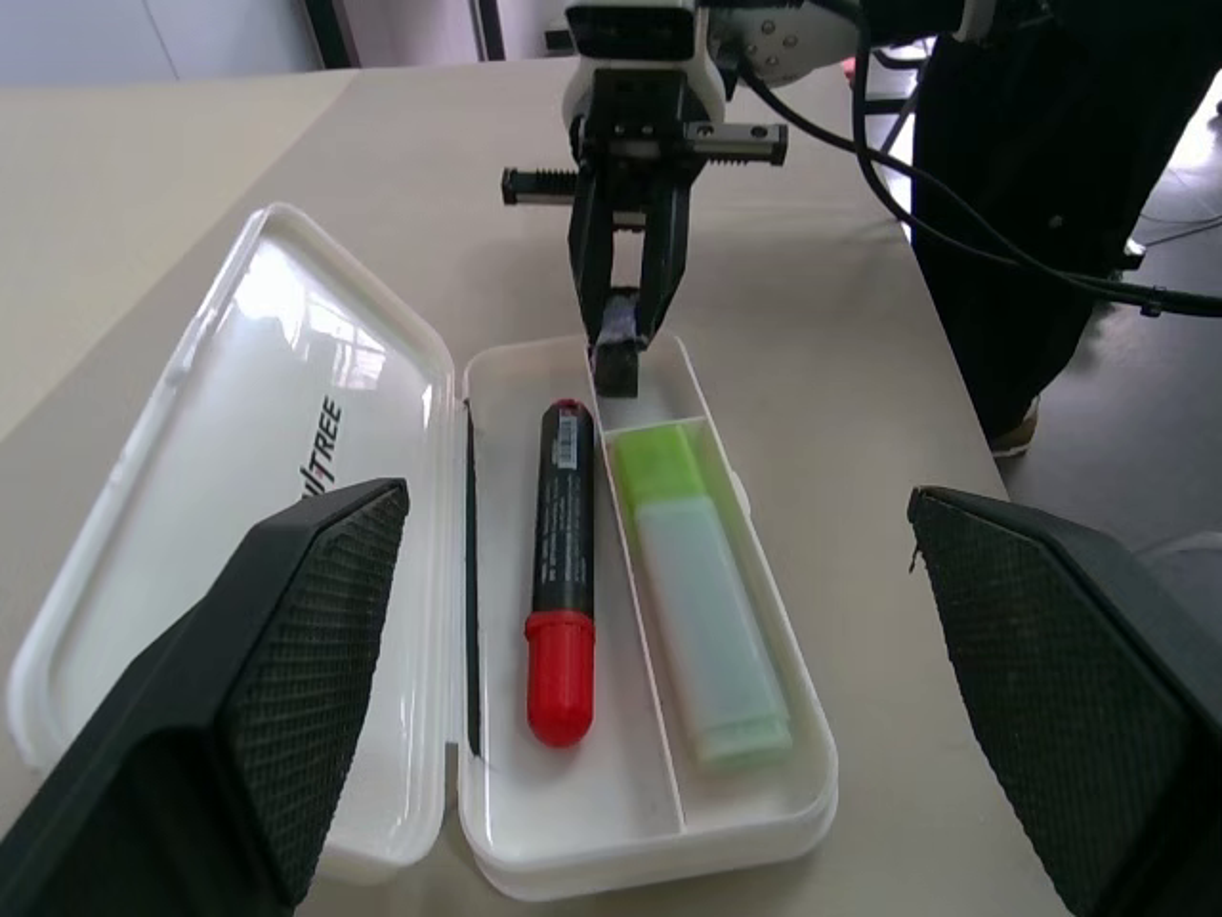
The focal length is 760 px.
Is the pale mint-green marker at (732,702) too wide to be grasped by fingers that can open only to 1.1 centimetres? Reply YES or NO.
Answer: YES
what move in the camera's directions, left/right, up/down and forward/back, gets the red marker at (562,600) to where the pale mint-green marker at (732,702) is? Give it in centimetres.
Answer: Right 4.2 centimetres / down 2.1 centimetres / back 1.8 centimetres
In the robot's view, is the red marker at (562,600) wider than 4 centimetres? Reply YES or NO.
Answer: NO
